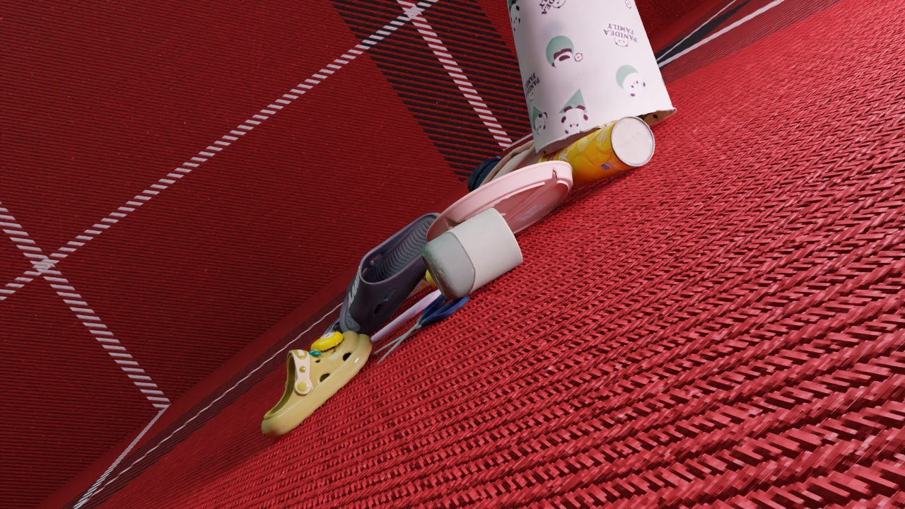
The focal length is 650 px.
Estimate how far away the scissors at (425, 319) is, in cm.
87.0
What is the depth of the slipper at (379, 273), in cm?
107.5
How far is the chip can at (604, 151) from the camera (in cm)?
95.2
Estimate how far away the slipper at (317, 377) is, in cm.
87.8
